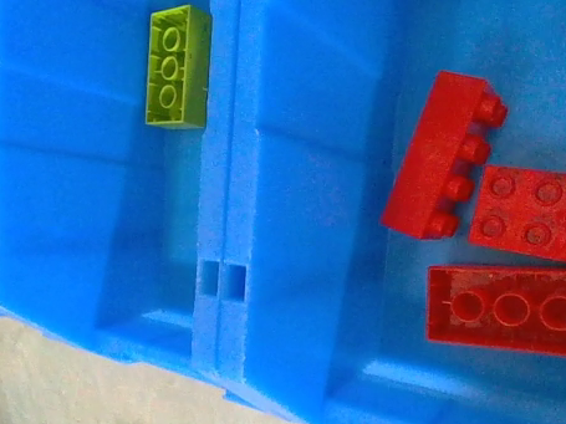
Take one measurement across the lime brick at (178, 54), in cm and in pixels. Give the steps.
True size ≈ 6.6 cm
Endpoints: (175, 128), (181, 7)
Size in pixels = √((181 - 175)² + (128 - 7)²) = 121 px
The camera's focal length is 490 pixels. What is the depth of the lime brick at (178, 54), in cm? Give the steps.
Depth = focal length · true size / size in pixels = 490 · 6.6 / 121 = 26.7 cm
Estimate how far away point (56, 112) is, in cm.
25.5
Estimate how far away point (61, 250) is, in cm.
26.8
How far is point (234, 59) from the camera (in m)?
0.148
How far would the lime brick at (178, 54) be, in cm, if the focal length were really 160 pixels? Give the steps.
Depth = focal length · true size / size in pixels = 160 · 6.6 / 121 = 8.7 cm
